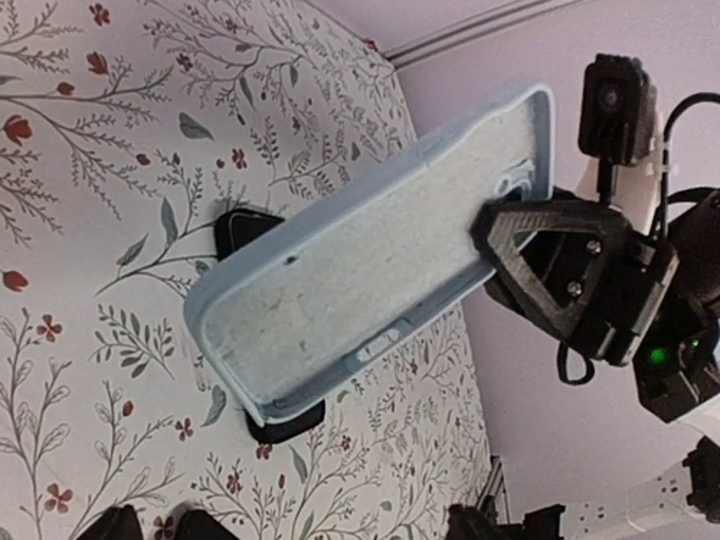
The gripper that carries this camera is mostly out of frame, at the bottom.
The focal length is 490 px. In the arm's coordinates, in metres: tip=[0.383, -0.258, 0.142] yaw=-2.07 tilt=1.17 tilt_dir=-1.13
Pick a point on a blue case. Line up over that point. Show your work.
Blue case: at (303, 307)
Where the gripper would land: (16, 487)
Offset right in the picture ≈ 0.036 m
Offset up in the picture ≈ 0.065 m
Picture right, in the arm's axes = (cos(yaw), sin(yaw)) = (cos(-2.07), sin(-2.07)) = (-0.479, -0.878)
Picture up, in the arm's axes = (-sin(yaw), cos(yaw)) = (0.878, -0.479)
Move = offset right · picture right + offset up · picture up = 0.036 · (-0.479, -0.878) + 0.065 · (0.878, -0.479) = (0.040, -0.063) m
Goal = tip + move = (0.383, -0.258) + (0.040, -0.063) = (0.423, -0.321) m
Length of the move = √(0.040² + (-0.063)²) = 0.075 m
Lined up before moving (within 0.02 m)? 0.075 ≥ 0.02, so no
